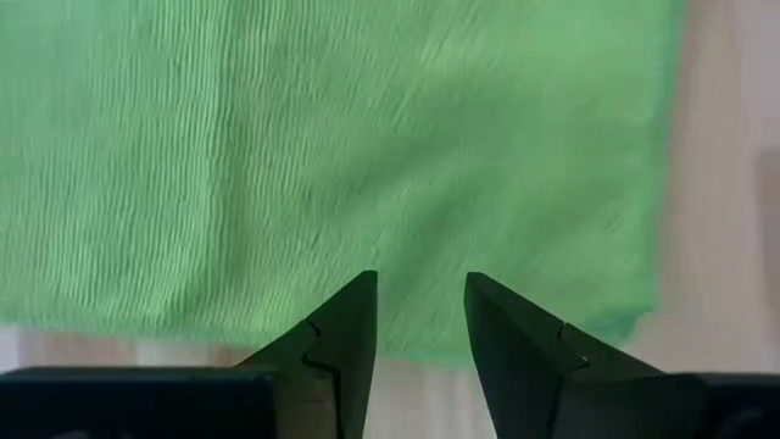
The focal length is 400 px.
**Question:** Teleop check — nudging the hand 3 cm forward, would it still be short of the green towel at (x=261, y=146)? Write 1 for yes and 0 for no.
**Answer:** 1

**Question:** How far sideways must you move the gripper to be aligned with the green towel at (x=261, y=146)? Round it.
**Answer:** Left: 6 cm

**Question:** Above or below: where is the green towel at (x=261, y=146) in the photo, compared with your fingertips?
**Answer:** Above

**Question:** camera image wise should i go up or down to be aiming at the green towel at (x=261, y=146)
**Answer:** Up

